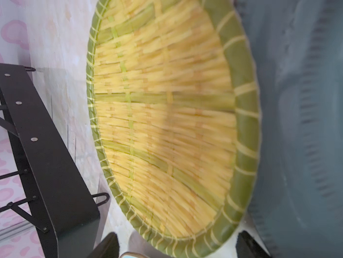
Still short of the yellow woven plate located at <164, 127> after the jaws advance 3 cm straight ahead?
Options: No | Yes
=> Yes
